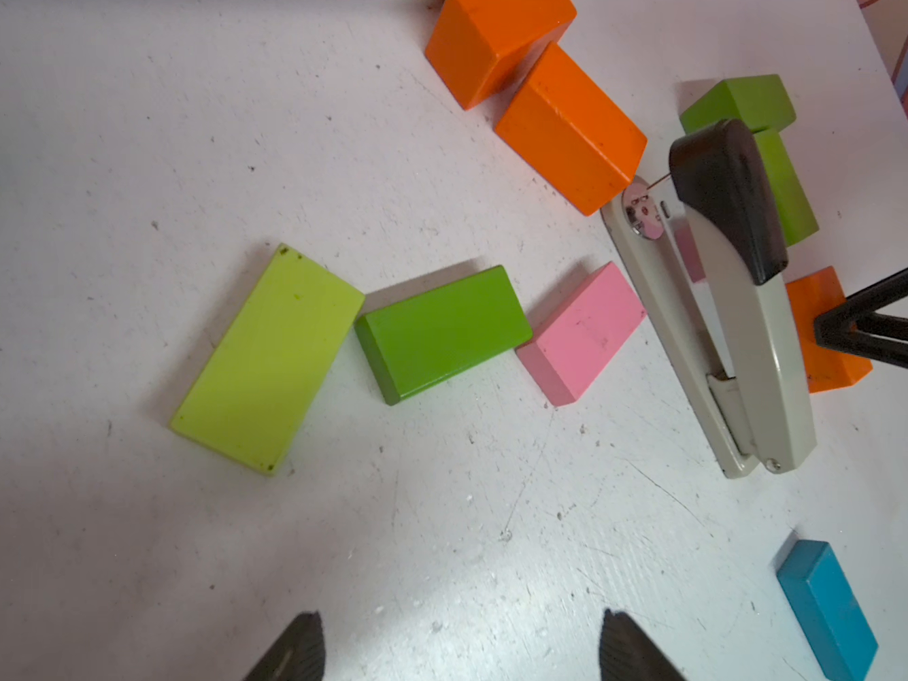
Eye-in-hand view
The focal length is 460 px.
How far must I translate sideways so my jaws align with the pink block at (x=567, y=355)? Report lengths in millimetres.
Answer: 43 to the right
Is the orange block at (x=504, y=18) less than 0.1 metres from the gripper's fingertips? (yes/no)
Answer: No.
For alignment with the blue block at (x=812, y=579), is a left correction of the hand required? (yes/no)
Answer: No.
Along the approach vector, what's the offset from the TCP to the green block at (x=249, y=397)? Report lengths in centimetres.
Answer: 5.0
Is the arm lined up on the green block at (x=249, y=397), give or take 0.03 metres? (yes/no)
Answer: No.
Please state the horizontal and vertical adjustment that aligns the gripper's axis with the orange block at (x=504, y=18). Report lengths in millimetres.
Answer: 18 to the right, 126 up
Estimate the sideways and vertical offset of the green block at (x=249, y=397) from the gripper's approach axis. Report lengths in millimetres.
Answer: 59 to the left, 27 up
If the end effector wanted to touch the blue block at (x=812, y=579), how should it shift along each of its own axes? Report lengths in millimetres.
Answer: 170 to the right, 91 down, 93 forward
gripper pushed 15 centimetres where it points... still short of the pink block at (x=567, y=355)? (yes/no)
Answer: No.
